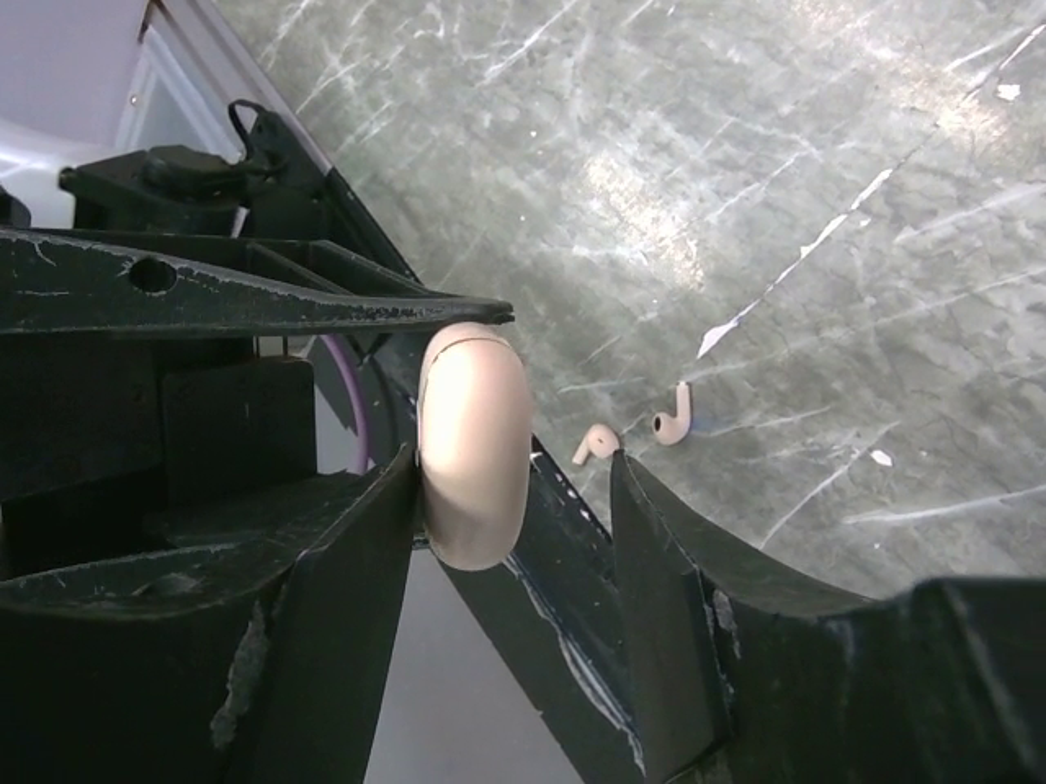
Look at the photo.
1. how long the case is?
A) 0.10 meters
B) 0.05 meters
B
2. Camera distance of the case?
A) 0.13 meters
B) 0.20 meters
A
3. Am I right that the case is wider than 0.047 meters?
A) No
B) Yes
A
